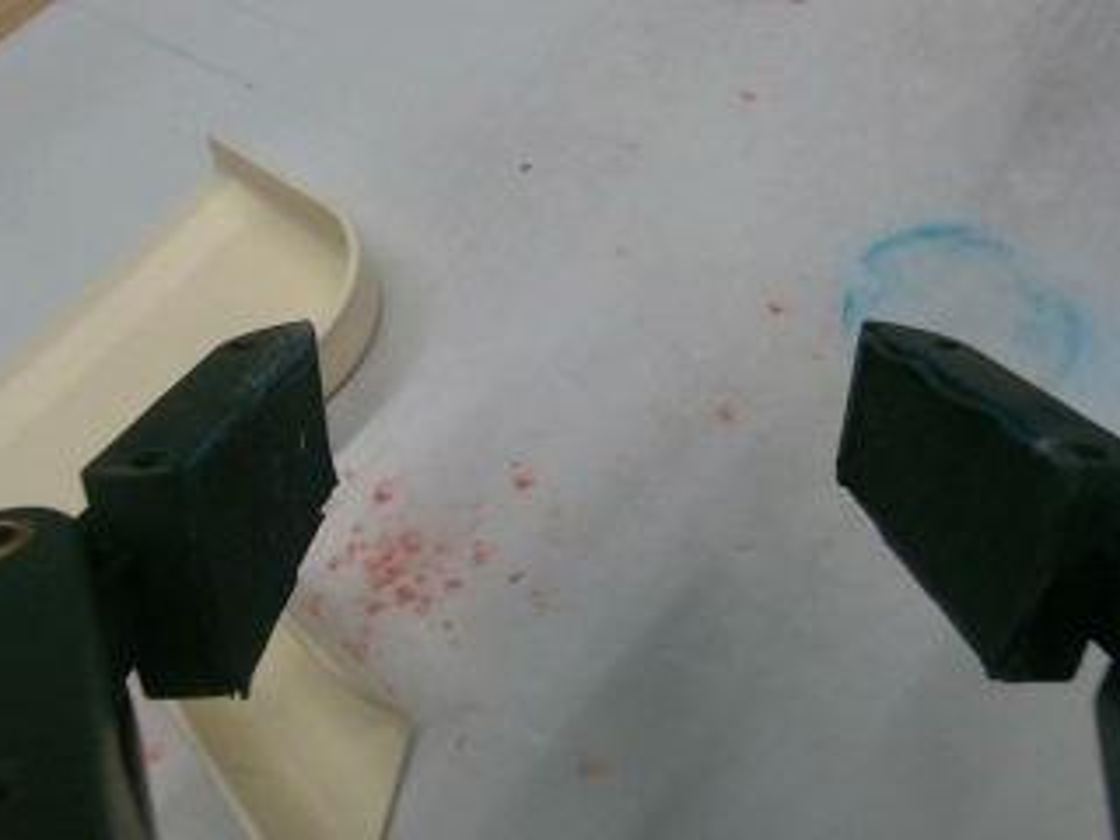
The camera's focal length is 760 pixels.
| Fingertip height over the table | 5.5 cm |
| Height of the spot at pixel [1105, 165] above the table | 0.0 cm |
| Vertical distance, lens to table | 14.5 cm |
